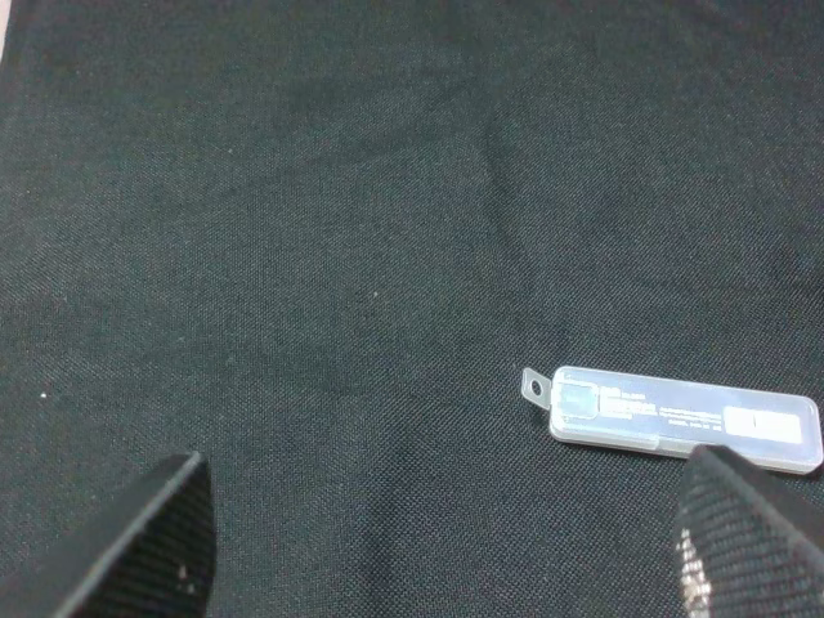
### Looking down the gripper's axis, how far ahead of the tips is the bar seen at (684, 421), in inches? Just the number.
8.6

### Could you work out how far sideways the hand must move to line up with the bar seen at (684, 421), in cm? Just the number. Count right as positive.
12.3

